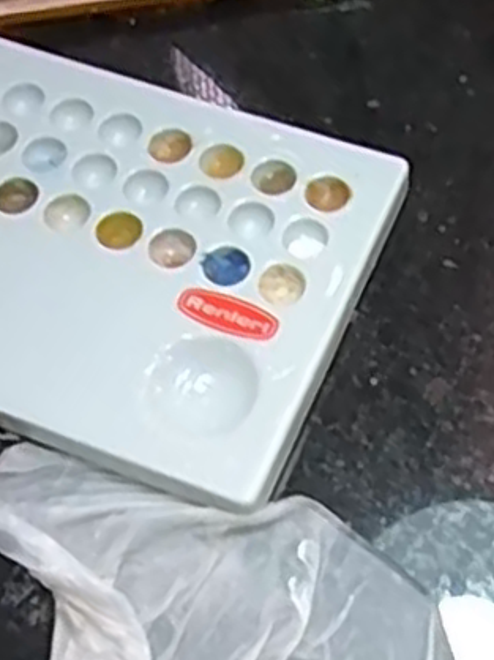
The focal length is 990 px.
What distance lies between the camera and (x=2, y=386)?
215 mm

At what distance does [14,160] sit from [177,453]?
8.8cm

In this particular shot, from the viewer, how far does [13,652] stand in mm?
197

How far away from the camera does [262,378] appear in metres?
0.210

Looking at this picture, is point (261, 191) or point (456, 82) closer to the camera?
point (261, 191)

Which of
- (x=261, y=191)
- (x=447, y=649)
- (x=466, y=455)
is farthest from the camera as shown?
(x=261, y=191)

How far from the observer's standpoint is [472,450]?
0.686 feet

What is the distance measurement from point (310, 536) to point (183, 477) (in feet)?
0.094

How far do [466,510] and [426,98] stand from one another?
11.3 cm

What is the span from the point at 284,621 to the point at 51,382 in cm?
7.1

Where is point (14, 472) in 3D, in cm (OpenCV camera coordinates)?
(-4.8, 3.0, 20.9)

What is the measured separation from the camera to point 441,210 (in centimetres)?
24.0

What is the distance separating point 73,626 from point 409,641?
6.6 cm

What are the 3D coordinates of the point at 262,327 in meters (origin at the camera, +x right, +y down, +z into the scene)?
(0.004, 0.000, 0.215)

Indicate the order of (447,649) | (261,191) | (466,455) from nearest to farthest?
(447,649)
(466,455)
(261,191)

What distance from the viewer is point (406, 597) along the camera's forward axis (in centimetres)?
19.4

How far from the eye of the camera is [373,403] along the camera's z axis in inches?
8.51

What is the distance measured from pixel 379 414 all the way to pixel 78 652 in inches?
3.12

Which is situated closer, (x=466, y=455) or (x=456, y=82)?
(x=466, y=455)

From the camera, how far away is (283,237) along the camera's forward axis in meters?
0.228

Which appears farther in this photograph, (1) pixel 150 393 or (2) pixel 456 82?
(2) pixel 456 82

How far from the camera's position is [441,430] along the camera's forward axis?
0.212m

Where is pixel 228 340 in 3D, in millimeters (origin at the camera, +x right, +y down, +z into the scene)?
(-4, 2, 216)
